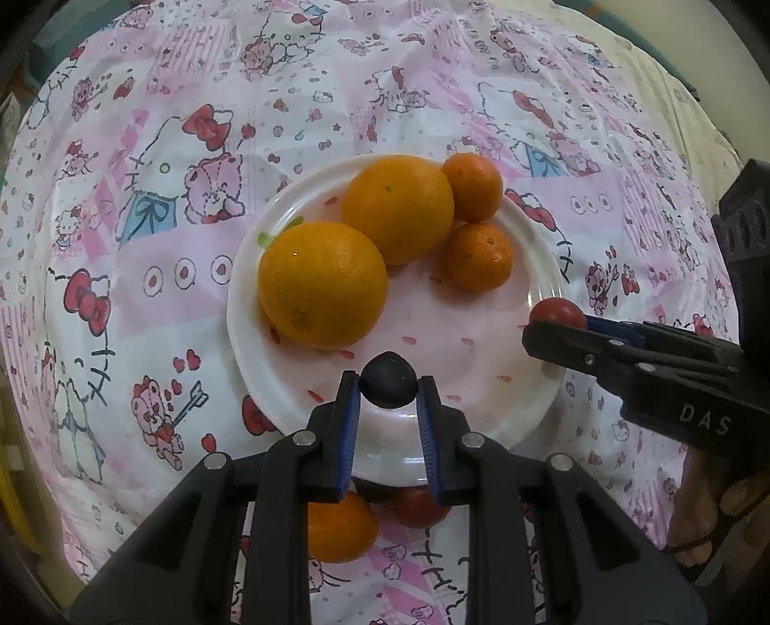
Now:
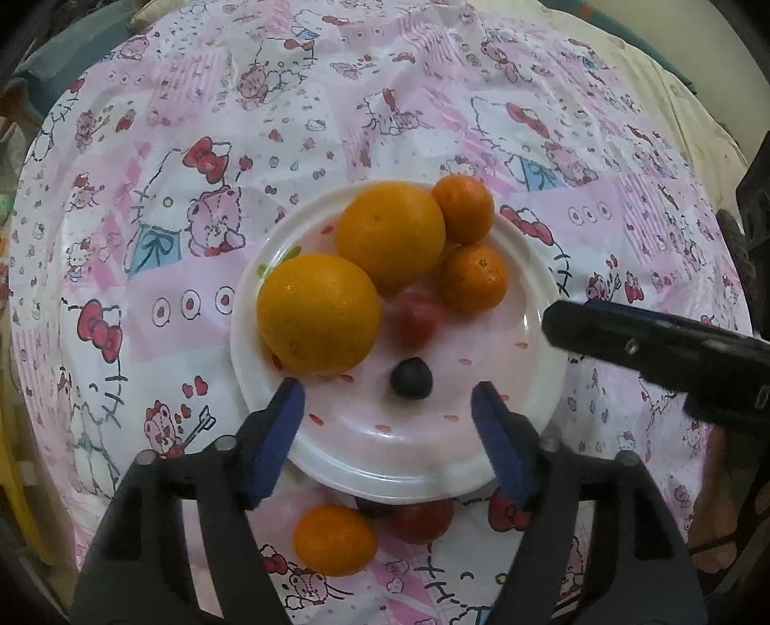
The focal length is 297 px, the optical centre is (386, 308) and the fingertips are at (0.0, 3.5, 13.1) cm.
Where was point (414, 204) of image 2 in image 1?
[425, 177]
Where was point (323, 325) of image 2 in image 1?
[331, 293]
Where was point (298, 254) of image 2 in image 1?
[301, 222]
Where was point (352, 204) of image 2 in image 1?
[361, 174]
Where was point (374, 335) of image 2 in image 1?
[379, 308]
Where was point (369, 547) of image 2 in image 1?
[368, 532]
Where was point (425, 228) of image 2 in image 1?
[437, 201]
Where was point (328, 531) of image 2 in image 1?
[326, 516]
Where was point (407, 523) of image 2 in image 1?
[407, 507]
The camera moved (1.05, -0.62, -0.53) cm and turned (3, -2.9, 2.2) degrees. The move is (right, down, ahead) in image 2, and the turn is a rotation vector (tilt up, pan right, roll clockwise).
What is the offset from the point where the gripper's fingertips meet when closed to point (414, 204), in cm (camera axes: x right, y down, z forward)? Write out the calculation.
Same point in image 1: (425, 177)
Lens distortion: small
Without the rotation = (425, 177) rotated by (-3, 2.9, -2.2) degrees = (435, 193)
Disparity in x = 435 - 414 = 21 px
Pixels from centre = 435 - 386 = 49 px
Depth = (focal length * move right - pixels from centre * move ahead) / disparity = (297 * 1.05 - 49 * (-0.53)) / 21 = (311.85 - (-25.97)) / 21 = 337.82 / 21 = 16.1 cm
Right of the camera ≈ 1.5 cm
Down from the camera ≈ -5.9 cm
From the fingertips = (right, down, depth) - fingertips = (1.5, -5.9, 16.1) - (0.0, 3.5, 13.1) = (1.5, -9.4, 3.0) cm
Would the fingertips close on that exact spot? no
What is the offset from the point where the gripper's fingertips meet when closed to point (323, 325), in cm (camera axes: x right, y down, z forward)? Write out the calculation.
Same point in image 1: (331, 293)
Lens distortion: small
Without the rotation = (331, 293) rotated by (-3, 2.9, -2.2) degrees = (346, 310)
Disparity in x = 346 - 323 = 23 px
Pixels from centre = 346 - 386 = -40 px
Depth = (focal length * move right - pixels from centre * move ahead) / disparity = (297 * 1.05 - (-40) * (-0.53)) / 23 = (311.85 - 21.2) / 23 = 290.65 / 23 = 12.6 cm
Right of the camera = (x - centre x) * depth / focal length = (323 - 386) * 12.6 / 297 = -2.7 cm
Down from the camera = (y - centre y) * depth / focal length = (325 - 308) * 12.6 / 297 = 0.7 cm
From the fingertips = (right, down, depth) - fingertips = (-2.7, 0.7, 12.6) - (0.0, 3.5, 13.1) = (-2.7, -2.8, -0.5) cm
Would the fingertips close on that exact spot? no
